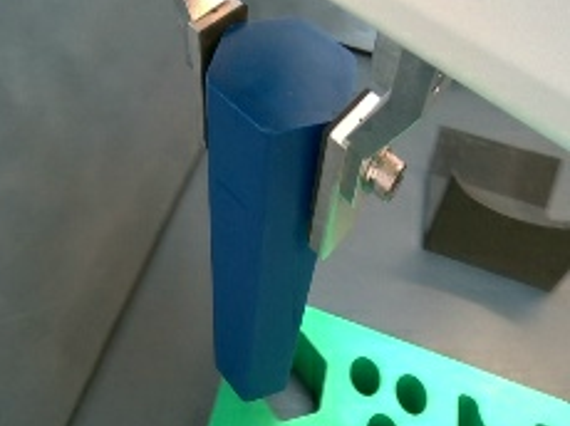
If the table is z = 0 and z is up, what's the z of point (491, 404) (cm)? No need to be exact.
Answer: It's 5 cm up.
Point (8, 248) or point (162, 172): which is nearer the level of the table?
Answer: It's point (162, 172).
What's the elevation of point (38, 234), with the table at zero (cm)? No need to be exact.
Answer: It's 7 cm up.
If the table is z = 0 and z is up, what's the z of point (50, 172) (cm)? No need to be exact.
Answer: Its height is 9 cm.
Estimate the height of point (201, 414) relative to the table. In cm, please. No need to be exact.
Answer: Its height is 0 cm.
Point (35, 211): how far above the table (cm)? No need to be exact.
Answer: It's 8 cm up.
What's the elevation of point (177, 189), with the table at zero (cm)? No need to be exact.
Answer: Its height is 0 cm.
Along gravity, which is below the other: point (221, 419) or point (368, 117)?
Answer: It's point (221, 419).
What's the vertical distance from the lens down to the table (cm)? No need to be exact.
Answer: It's 30 cm up.
